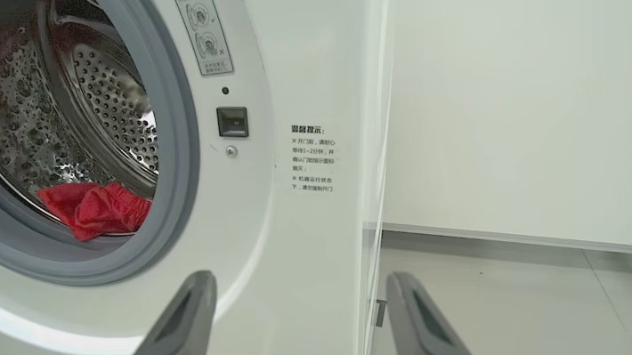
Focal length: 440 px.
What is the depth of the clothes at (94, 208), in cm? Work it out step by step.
Real span ≈ 6.0 cm
Endpoints: (94, 182), (94, 238)
Span in the image = 238 - 182 = 56 px
Depth = focal length * real span / span in the image = 440 * 6.0 / 56 = 47.1 cm
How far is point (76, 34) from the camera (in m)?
0.652
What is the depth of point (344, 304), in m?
0.334
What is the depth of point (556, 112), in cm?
75.5
